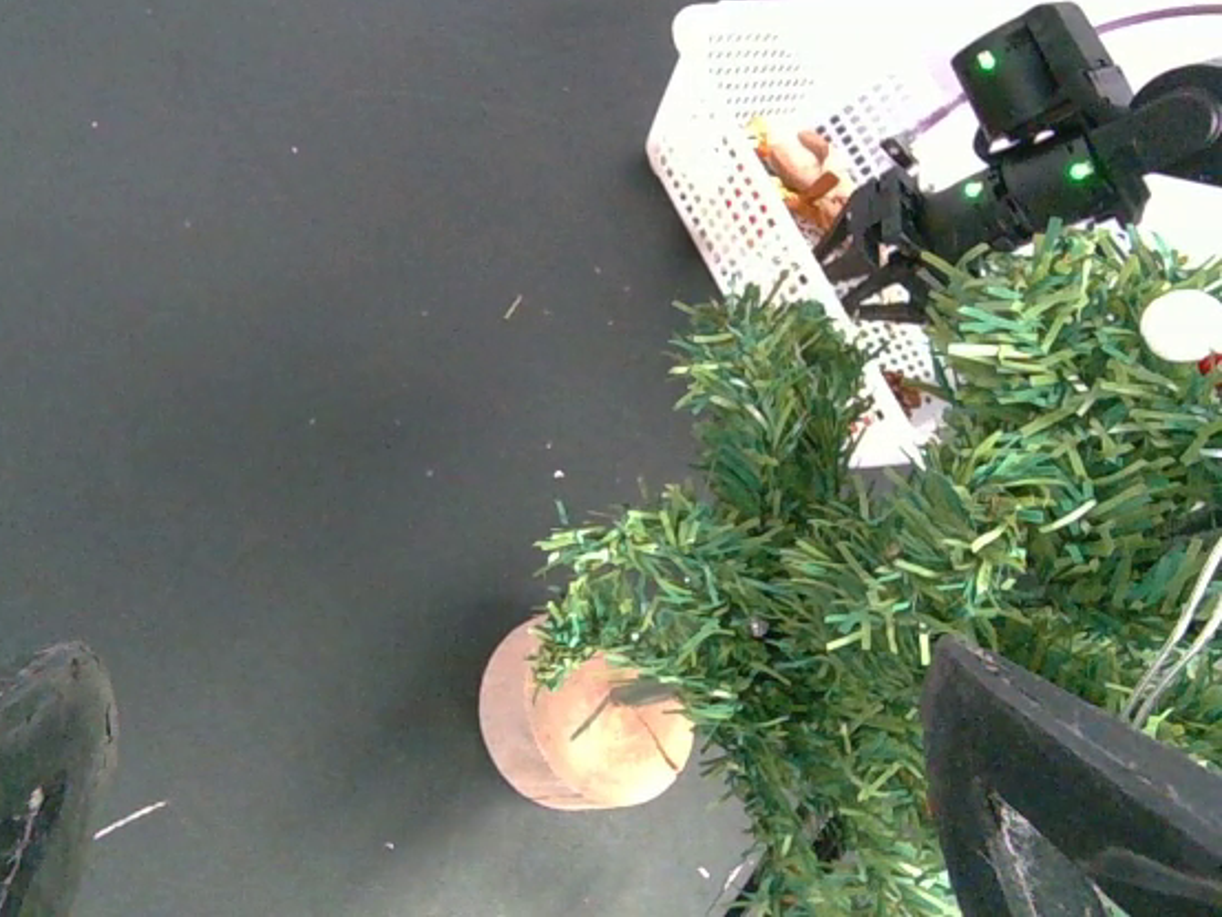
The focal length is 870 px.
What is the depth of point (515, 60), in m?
0.630
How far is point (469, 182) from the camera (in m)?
0.562
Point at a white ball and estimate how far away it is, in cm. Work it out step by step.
Pixel: (1181, 325)
Edge pixels: (1180, 290), (1180, 361)
Size in the image = 361 - 290 = 71 px
Real size ≈ 1.5 cm
Depth = focal length * real size / size in the image = 870 * 1.5 / 71 = 18.4 cm
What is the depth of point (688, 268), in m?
0.623
